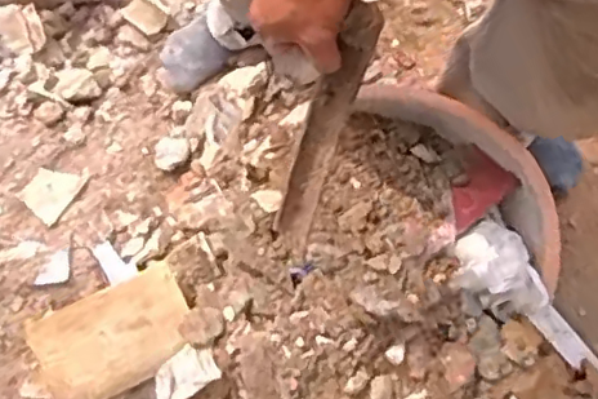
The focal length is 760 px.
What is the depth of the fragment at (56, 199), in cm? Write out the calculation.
Opposite edges: (86, 174), (44, 225)
True span ≈ 9.6 cm
Span in the image = √((86 - 44)² + (225 - 174)²) = 66 px
Distance = focal length × true span / span in the image = 760 × 9.6 / 66 = 110.5 cm
